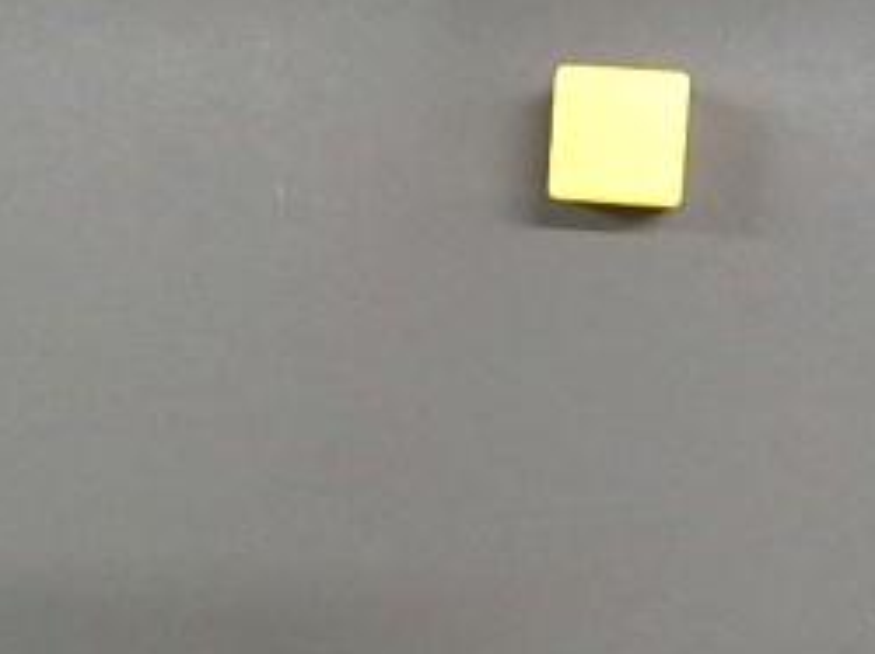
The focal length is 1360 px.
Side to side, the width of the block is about 5 cm.
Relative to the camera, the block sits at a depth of 50 cm.
